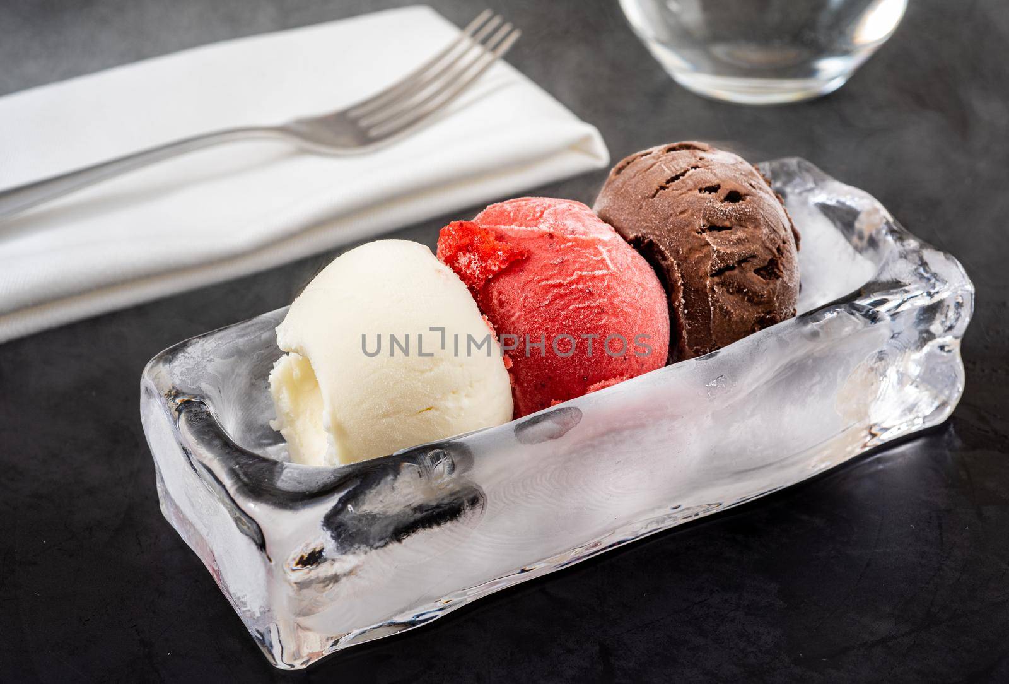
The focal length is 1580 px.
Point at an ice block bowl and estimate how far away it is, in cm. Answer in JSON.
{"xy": [552, 455], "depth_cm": 34.4}
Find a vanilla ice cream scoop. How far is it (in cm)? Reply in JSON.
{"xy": [384, 357], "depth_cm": 34.7}
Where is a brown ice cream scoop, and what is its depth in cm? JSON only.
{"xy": [707, 241], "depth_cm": 37.3}
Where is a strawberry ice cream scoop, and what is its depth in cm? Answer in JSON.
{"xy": [559, 298], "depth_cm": 36.4}
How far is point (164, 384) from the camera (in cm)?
35.9
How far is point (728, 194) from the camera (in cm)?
38.2
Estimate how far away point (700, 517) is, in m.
0.38
